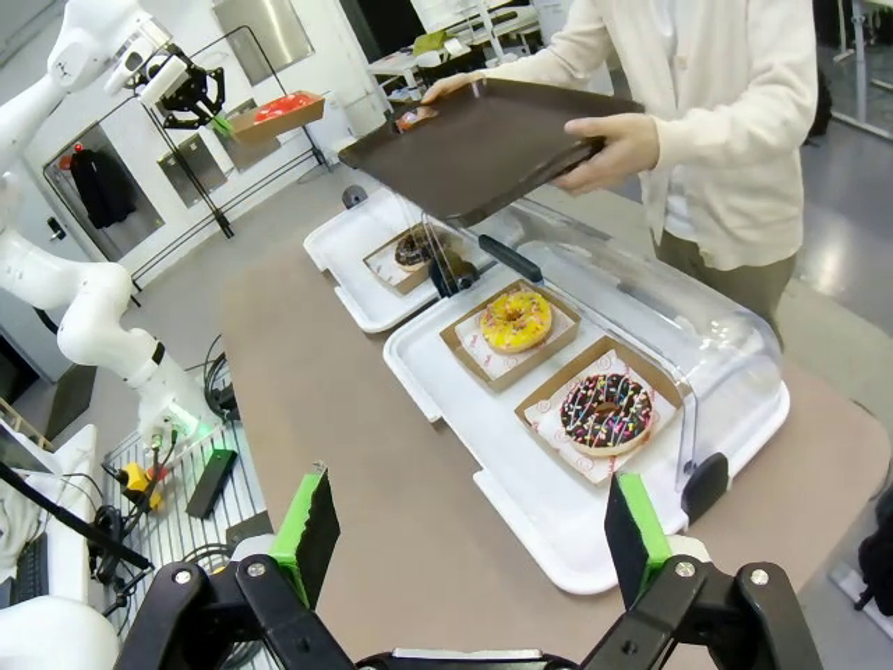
1. Thinking about their actual sizes, which is smaller, the sprinkled donut located at (606,412) or the cardboard tray located at (448,334)?
sprinkled donut
2. Seen from the wrist camera, is moving the cardboard tray located at (448,334) toward the sprinkled donut located at (606,412) a move to the right or to the left?
right
